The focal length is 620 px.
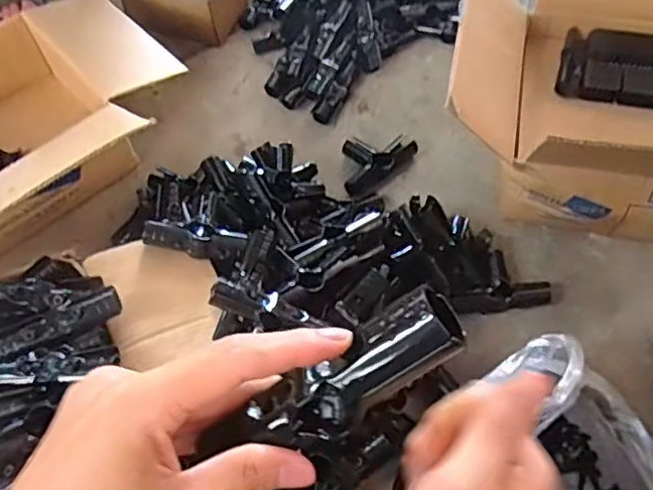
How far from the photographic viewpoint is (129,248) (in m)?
0.741

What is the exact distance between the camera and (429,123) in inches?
41.73

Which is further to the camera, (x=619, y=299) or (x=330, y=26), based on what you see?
(x=330, y=26)

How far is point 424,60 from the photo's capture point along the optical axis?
111.9 centimetres

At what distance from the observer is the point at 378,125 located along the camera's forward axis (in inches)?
41.24

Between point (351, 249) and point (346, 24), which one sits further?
point (346, 24)

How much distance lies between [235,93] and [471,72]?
0.443 meters

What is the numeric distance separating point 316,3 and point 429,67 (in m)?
0.231

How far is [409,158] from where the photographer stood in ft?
3.226

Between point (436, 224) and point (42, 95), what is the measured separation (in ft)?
2.134

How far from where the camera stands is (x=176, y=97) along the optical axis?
107.6cm

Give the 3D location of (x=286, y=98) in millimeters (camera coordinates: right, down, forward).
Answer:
(-67, -249, 1042)

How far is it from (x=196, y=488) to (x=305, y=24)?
0.972 m

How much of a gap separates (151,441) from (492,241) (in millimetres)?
722

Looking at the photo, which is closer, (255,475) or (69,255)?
(255,475)

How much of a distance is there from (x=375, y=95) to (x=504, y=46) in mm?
277

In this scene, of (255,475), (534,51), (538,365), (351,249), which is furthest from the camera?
(534,51)

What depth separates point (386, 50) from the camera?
1.098 meters

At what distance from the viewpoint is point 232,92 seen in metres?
1.072

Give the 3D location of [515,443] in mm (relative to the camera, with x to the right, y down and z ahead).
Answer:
(85, 89, 276)

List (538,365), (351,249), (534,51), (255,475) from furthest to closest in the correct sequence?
(534,51) > (351,249) > (538,365) > (255,475)

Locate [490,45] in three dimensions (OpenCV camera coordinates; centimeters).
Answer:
(21.9, -26.7, 82.4)

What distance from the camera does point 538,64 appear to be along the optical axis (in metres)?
1.008
